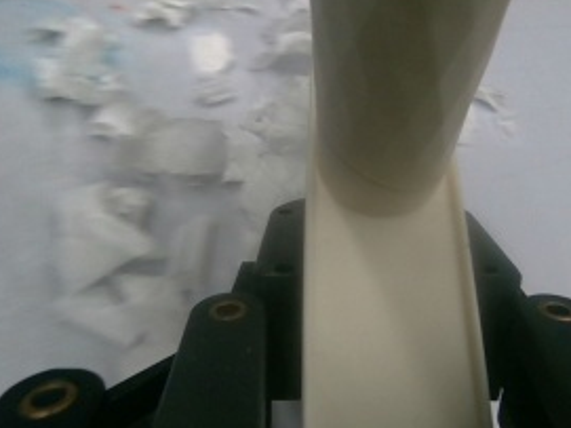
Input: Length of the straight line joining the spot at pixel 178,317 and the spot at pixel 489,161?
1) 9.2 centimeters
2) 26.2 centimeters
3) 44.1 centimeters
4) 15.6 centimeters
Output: 4
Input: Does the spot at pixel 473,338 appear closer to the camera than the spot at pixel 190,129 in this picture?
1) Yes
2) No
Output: 1
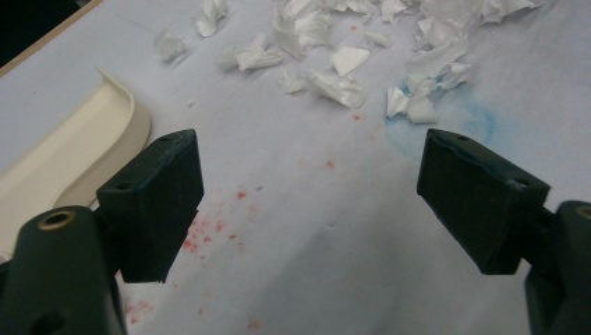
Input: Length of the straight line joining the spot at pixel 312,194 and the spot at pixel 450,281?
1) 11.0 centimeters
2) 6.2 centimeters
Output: 2
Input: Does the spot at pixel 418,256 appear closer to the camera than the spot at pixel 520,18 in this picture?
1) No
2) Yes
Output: 2
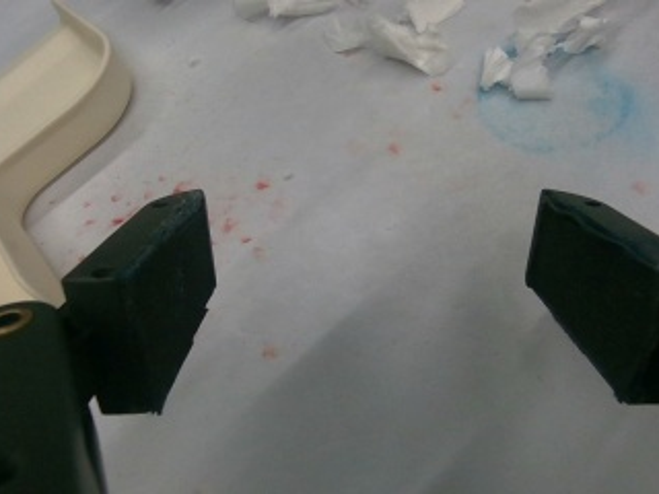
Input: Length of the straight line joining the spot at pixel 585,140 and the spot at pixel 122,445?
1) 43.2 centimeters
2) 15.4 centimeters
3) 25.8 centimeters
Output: 2
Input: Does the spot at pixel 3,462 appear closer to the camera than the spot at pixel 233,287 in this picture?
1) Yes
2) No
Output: 1
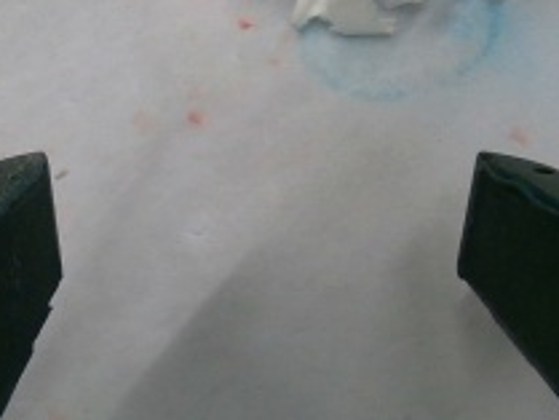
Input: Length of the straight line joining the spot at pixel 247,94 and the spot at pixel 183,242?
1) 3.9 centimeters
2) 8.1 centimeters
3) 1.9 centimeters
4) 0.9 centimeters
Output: 1
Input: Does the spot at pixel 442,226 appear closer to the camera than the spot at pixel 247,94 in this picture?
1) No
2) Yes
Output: 2
